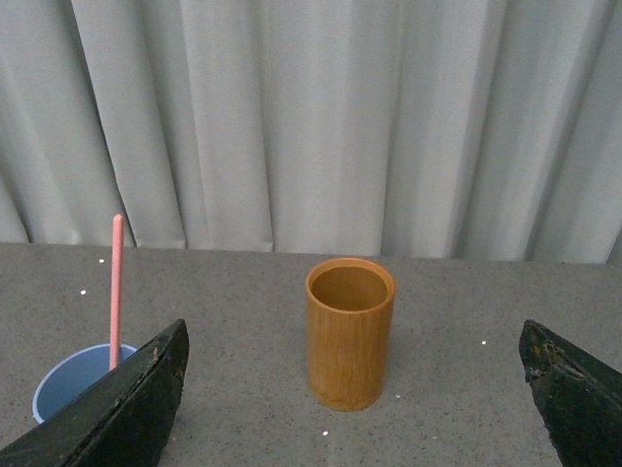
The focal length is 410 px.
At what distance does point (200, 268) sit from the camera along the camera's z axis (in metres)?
0.60

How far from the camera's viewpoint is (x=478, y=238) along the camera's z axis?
2.151ft

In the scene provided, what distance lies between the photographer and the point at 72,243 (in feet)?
2.19

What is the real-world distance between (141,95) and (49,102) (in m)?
0.13

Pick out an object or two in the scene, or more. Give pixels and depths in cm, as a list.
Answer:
- chopstick (116, 289): 27.7 cm
- blue cup (74, 381): 32.2 cm
- holder (350, 333): 34.0 cm

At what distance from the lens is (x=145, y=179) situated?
57.9 cm

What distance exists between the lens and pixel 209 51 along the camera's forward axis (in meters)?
0.48

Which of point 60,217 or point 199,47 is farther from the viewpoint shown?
point 60,217

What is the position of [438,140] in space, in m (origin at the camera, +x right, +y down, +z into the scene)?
(0.175, -0.127, 0.552)

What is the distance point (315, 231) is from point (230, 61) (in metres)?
0.27

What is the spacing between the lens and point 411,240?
2.104 feet

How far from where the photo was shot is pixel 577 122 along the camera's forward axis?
1.843 feet

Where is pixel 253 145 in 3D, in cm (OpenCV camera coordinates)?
(-7.9, -11.9, 55.2)

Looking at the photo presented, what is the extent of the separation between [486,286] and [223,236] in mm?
395

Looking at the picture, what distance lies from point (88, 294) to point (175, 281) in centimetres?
11.6

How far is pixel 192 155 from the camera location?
58.3 cm

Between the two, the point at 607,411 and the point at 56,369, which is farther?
the point at 56,369

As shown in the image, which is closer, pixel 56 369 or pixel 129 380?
pixel 129 380
